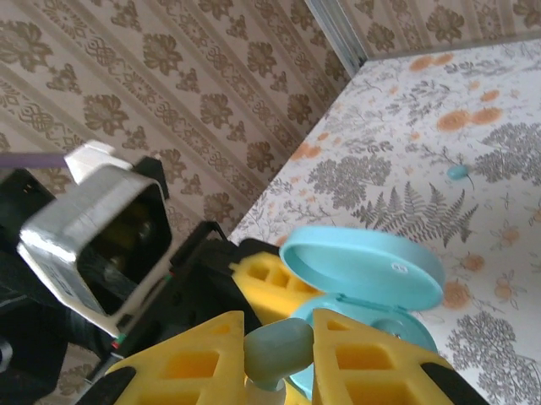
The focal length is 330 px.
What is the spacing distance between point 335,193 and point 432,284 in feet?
1.39

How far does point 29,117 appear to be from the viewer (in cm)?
49.1

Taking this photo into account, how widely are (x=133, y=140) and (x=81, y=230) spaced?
523 mm

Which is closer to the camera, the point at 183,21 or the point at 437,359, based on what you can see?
the point at 437,359

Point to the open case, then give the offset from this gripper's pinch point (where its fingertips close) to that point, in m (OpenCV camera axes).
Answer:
[372,270], offset (0.034, -0.011, 0.025)

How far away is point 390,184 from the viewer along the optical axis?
1.512 ft

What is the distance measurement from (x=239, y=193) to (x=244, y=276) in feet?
1.85

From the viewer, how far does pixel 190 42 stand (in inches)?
23.01

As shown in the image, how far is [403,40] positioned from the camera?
0.65 m

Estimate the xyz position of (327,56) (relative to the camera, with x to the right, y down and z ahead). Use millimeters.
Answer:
(123, -329, 742)

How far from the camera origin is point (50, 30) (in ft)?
1.57

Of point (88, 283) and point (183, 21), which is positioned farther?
point (183, 21)

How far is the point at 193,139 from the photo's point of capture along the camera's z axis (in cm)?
63.1

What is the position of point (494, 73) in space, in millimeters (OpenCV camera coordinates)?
(315, -182, 462)

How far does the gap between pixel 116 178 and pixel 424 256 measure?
106 millimetres

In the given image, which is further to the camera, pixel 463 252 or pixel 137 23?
pixel 137 23

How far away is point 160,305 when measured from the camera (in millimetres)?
148

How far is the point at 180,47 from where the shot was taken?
0.58 m
